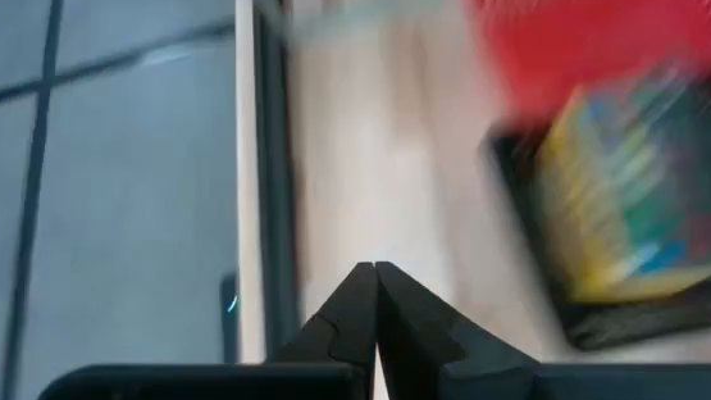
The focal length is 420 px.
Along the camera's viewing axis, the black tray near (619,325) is 22.1 centimeters out.
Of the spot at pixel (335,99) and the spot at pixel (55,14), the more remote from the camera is the spot at pixel (55,14).
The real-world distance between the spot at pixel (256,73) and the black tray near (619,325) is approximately 27.9 centimeters.
